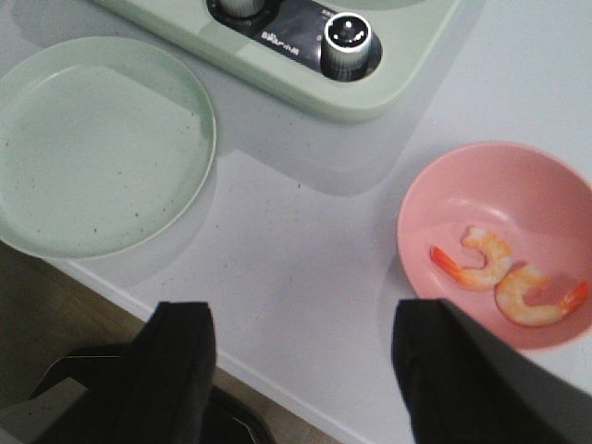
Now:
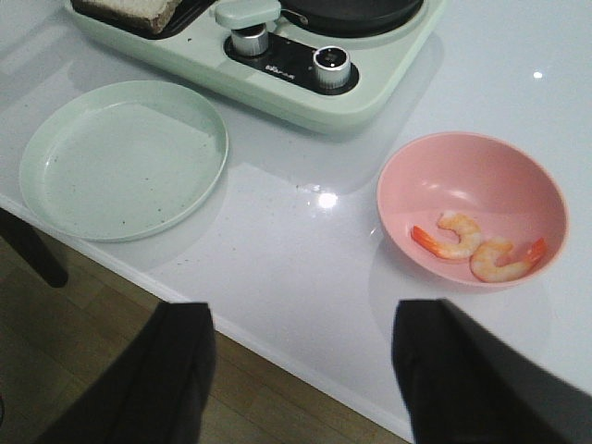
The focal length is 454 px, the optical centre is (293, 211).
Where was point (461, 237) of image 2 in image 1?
[487, 259]
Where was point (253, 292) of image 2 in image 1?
[249, 320]
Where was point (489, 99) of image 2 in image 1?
[533, 68]
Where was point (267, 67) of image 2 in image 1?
[264, 34]
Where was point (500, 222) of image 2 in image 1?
[535, 245]
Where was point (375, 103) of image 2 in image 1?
[399, 92]
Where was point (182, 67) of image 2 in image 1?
[155, 25]
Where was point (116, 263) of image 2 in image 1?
[90, 281]
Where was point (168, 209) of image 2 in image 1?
[148, 215]
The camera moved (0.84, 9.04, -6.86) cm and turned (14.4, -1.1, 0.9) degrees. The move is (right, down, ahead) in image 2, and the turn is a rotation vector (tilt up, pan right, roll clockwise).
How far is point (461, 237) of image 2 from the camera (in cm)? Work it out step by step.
Same point in image 1: (487, 259)
Lens distortion: small
Without the rotation = (487, 259) rotated by (-14.4, 1.1, -0.9) degrees = (511, 378)
Shift in y = 378 - 237 = 141 px
Pixels from centre = 378 - 211 = 167 px
Depth = (focal length * move down - pixels from centre * move ahead) / shift = (454 * 9.04 - 167 * (-6.86)) / 141 = (4104.16 - (-1145.62)) / 141 = 5249.78 / 141 = 37.2 cm
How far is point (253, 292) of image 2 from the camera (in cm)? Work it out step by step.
Same point in image 1: (249, 320)
Lens distortion: small
Without the rotation = (249, 320) rotated by (-14.4, 1.1, -0.9) degrees = (257, 452)
Shift in y = 452 - 292 = 160 px
Pixels from centre = 452 - 211 = 241 px
Depth = (focal length * move down - pixels from centre * move ahead) / shift = (454 * 9.04 - 241 * (-6.86)) / 160 = (4104.16 - (-1653.26)) / 160 = 5757.42 / 160 = 36.0 cm
